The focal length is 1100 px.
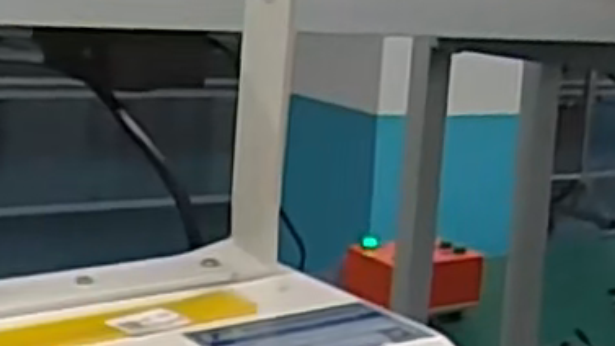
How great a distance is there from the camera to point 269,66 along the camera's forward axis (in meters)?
0.547

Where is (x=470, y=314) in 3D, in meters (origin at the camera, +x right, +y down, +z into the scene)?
(0.211, 0.182, 1.400)

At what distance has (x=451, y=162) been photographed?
1.353m

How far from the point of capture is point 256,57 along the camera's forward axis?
0.555 metres

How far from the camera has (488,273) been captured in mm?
1365

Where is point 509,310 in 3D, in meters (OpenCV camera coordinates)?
(0.221, 0.151, 1.185)

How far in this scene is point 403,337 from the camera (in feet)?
1.605

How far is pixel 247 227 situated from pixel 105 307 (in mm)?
99

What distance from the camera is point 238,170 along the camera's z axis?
1.925ft

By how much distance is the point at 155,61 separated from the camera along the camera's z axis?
0.709 metres

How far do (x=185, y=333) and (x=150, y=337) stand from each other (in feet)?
0.051

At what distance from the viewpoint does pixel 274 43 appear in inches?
21.31

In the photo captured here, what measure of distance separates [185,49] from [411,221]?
0.435 meters

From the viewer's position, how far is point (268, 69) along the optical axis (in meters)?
0.549

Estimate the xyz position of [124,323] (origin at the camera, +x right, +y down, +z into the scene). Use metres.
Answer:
(-0.082, 0.068, 0.499)
